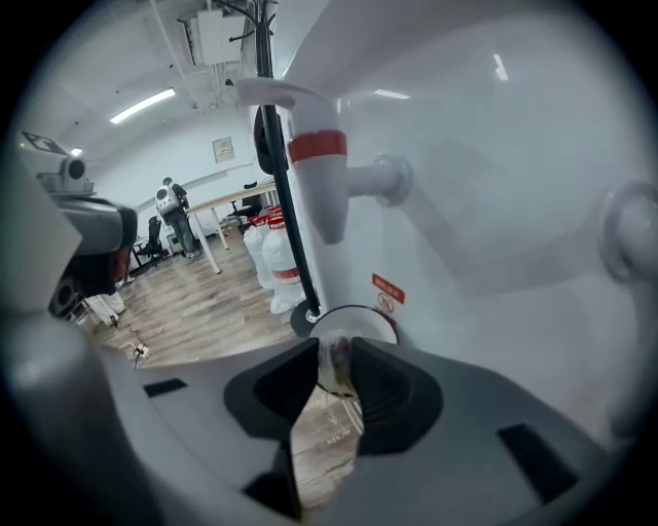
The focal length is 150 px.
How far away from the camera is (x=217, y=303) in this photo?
1.139 meters

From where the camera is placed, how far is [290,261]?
2.962ft

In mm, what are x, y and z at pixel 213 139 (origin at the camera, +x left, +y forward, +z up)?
(2727, 2487, 2792)

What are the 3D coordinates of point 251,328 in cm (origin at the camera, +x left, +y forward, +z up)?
(52.2, 89.2, -43.9)

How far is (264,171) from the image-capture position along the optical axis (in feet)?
1.662

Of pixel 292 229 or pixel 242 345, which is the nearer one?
pixel 292 229

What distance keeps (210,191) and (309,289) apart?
3.995m

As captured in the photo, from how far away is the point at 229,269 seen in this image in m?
1.645

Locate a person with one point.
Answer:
[170,205]

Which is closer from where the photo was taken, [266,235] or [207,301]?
[266,235]

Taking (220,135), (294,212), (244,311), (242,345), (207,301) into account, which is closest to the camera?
(294,212)

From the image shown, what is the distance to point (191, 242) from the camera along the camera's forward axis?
2300mm

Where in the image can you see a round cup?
[371, 321]

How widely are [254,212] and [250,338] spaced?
304.4 cm

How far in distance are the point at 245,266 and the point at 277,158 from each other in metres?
1.494

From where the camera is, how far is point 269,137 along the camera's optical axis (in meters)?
0.436

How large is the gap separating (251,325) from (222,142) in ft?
13.562

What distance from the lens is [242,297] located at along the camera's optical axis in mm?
1174

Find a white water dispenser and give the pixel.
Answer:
[494,205]

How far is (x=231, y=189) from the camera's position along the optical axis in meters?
3.208
